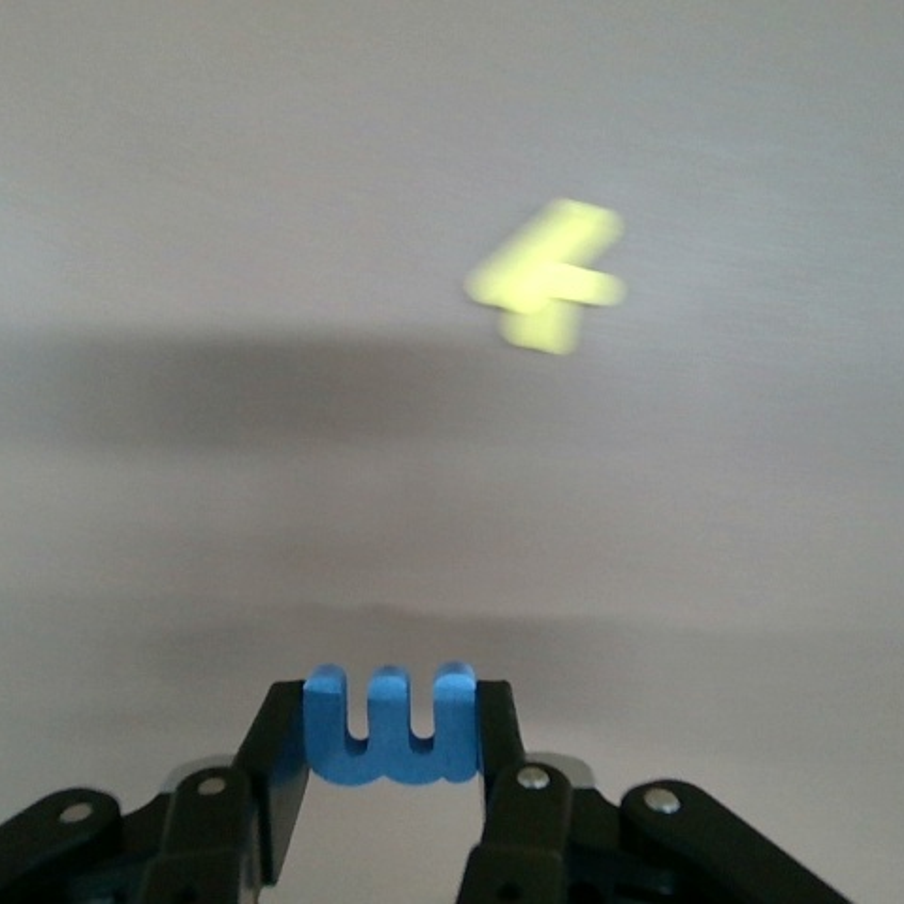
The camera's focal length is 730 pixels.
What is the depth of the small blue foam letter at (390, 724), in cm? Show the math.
Actual size ≈ 2.2 cm
Opposite edges: (390, 668), (392, 781)
Size in pixels = √((392 - 390)² + (781 - 668)²) = 113 px
Depth = focal length · actual size / size in pixels = 730 · 2.2 / 113 = 14.2 cm
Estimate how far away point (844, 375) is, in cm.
18.7
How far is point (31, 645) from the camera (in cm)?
20.7
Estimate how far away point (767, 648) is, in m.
0.201
